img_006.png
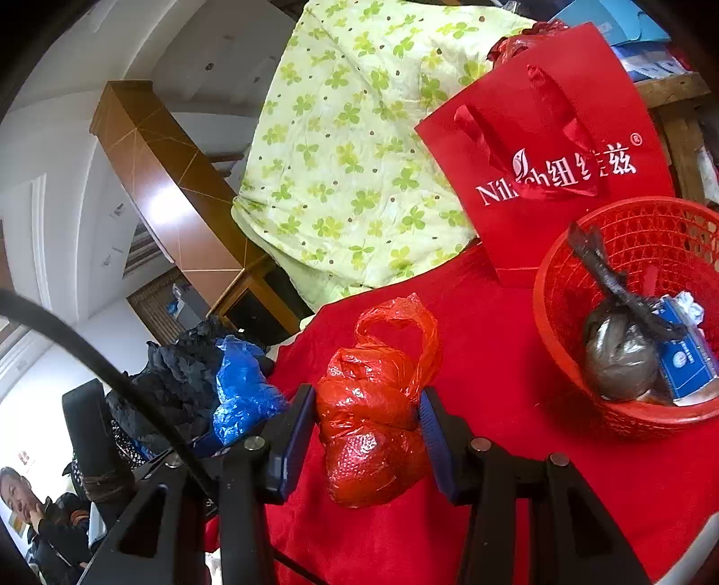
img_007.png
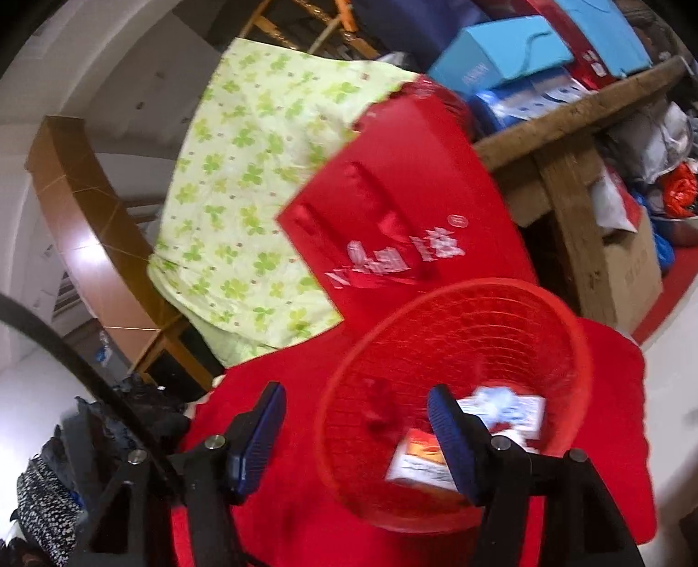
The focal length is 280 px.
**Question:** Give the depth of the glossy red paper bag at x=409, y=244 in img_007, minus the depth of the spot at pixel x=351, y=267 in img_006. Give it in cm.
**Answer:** -75.4 centimeters

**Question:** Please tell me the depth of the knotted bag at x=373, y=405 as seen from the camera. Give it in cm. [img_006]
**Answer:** 10.4 centimeters

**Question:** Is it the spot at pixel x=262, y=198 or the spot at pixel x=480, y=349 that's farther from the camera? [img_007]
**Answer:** the spot at pixel x=262, y=198

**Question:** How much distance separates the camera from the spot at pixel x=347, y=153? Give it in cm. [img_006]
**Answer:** 100.1 centimeters

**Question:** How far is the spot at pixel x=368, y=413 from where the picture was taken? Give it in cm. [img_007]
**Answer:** 27.6 centimeters

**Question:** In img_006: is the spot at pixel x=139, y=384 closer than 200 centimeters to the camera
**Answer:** yes

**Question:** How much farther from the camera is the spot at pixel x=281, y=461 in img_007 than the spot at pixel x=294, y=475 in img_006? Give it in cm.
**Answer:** 36.9 centimeters

